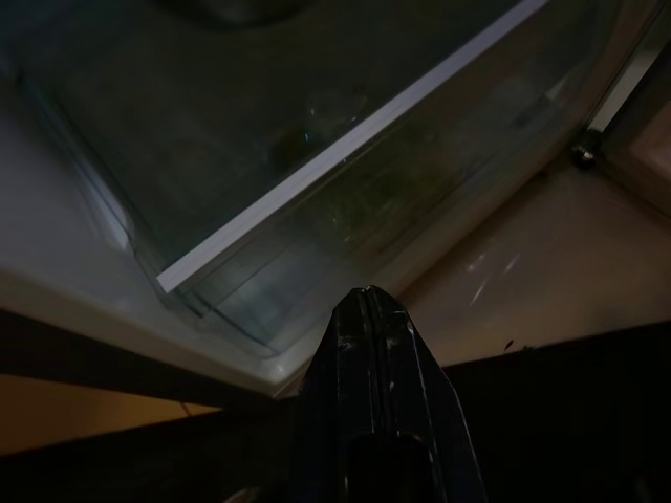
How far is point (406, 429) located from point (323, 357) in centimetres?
2.3

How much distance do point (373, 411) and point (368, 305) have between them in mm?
28

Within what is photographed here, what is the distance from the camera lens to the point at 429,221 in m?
0.50

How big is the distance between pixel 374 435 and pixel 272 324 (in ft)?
1.29

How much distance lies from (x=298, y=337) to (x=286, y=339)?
1.4 cm

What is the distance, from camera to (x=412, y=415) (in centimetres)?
6.8

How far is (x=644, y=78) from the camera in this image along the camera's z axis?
46.1 cm

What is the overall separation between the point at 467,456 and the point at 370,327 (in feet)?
0.10

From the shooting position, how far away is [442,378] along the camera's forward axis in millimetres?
75

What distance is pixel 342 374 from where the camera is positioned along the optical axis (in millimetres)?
76

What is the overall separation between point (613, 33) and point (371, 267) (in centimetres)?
35.5

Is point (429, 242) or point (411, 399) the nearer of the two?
point (411, 399)

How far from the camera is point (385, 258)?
49.0 cm

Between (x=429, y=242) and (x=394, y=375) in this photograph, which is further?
(x=429, y=242)

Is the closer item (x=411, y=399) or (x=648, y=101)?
(x=411, y=399)

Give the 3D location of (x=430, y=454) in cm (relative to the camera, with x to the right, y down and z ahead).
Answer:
(1.4, 3.1, 6.3)

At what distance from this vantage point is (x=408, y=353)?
7.8cm

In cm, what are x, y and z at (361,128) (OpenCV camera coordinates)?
(1.5, -7.7, 26.2)

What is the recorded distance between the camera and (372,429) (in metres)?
0.07

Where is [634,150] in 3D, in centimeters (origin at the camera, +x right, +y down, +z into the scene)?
(38.1, -13.0, 53.2)

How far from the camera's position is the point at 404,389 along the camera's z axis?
7.1cm
